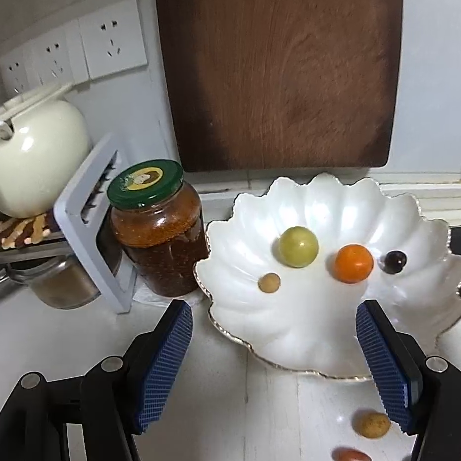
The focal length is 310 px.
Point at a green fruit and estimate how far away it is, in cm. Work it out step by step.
Location: (298, 246)
Opposite edges: (288, 266), (307, 228)
Size in the image = sqrt((307 - 288)**2 + (266 - 228)**2) = 42 px
Real size ~ 5.1 cm
Depth = focal length * real size / size in the image = 310 * 5.1 / 42 = 37.6 cm
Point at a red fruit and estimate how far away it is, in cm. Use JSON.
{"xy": [352, 457], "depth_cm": 19.2}
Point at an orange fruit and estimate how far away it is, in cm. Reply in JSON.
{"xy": [353, 263], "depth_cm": 32.8}
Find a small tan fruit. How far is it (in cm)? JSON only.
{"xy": [269, 282], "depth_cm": 34.3}
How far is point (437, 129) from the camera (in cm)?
37.5
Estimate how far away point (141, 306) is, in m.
0.344
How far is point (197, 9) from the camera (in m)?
0.253
